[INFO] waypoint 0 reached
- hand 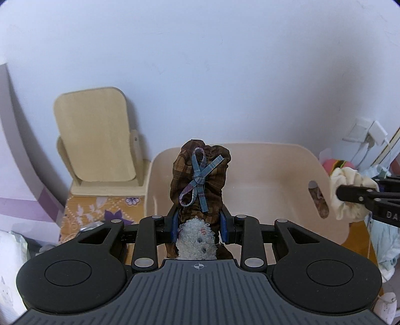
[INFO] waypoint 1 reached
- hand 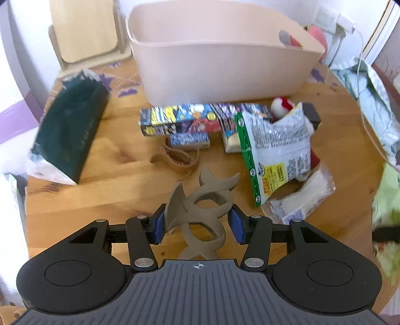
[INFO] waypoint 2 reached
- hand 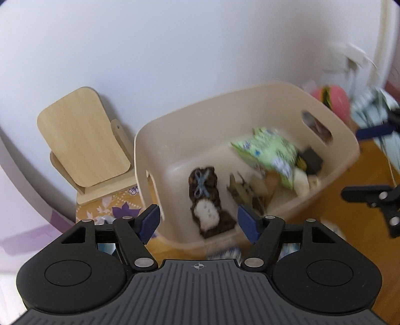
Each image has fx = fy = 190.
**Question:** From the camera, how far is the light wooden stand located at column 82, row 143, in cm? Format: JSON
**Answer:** {"result_cm": 26.9}

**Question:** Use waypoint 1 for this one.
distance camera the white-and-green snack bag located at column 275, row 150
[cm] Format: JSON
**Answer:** {"result_cm": 18.4}

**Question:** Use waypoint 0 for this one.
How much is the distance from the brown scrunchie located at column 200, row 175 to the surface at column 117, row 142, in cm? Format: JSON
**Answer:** {"result_cm": 20.9}

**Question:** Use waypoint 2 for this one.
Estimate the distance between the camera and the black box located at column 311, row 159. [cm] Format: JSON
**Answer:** {"result_cm": 25.8}

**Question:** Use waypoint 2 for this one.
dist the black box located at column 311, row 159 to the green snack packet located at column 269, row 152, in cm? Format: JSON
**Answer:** {"result_cm": 7.2}

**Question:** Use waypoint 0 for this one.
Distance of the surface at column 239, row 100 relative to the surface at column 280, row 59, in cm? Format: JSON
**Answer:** {"result_cm": 9.7}

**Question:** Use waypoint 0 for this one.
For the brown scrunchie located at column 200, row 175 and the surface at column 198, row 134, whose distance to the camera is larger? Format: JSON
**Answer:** {"result": "surface at column 198, row 134"}

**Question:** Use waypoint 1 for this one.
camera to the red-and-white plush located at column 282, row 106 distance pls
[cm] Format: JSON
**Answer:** {"result_cm": 22.3}

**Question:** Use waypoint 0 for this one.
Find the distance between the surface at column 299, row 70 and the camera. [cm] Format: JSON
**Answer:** {"result_cm": 23.7}

